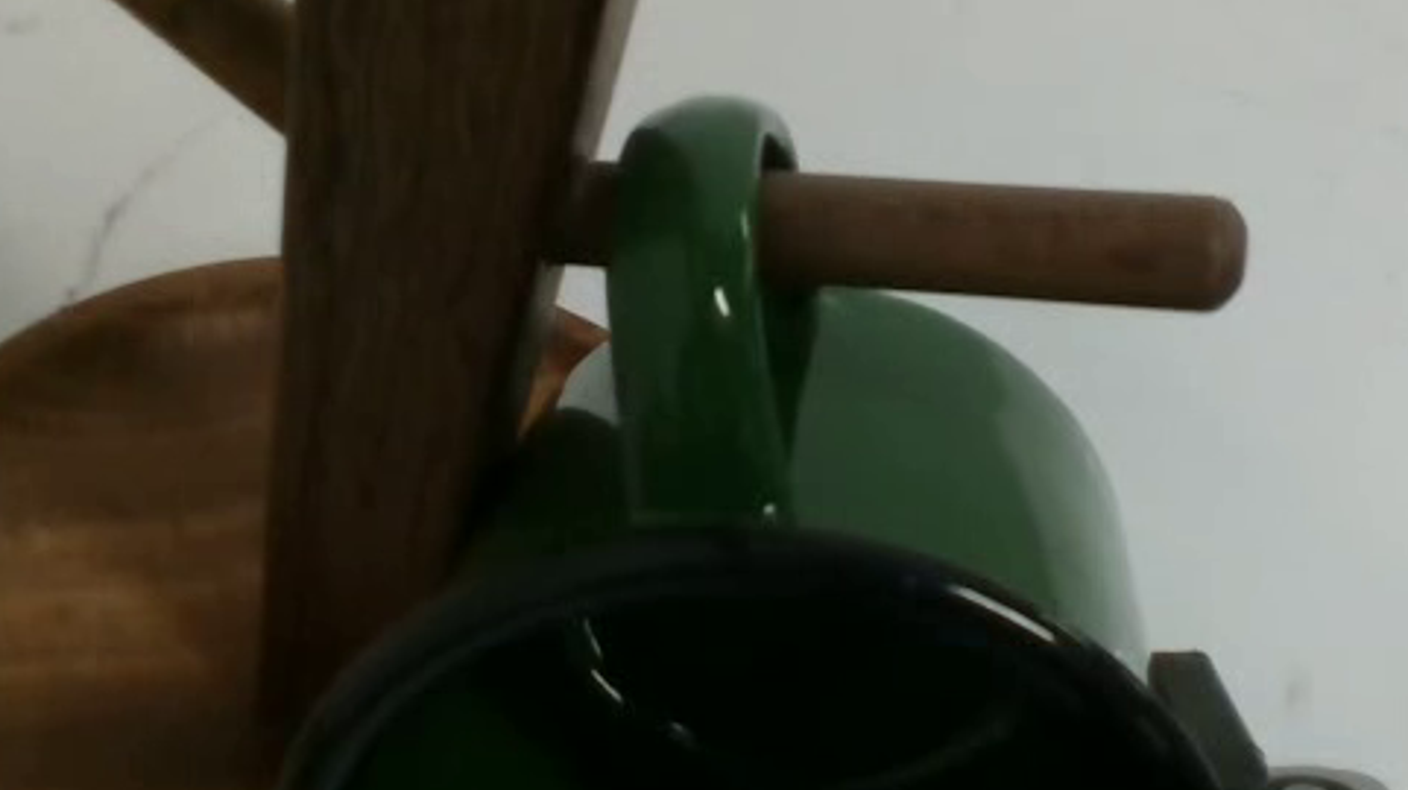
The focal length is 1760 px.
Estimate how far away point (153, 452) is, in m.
0.256
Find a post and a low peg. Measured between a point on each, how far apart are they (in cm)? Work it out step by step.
Post: at (440, 235), depth ≈ 13.4 cm
Low peg: at (993, 241), depth ≈ 14.3 cm
Gap across the image ≈ 4.3 cm
Depth gap = 14.3 − 13.4 = 0.9 cm
Straight-line distance = √(gap across the image² + depth gap²) = √(4.3² + 0.9²) = 4.4 cm
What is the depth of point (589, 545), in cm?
13.8
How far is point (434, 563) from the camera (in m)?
0.173
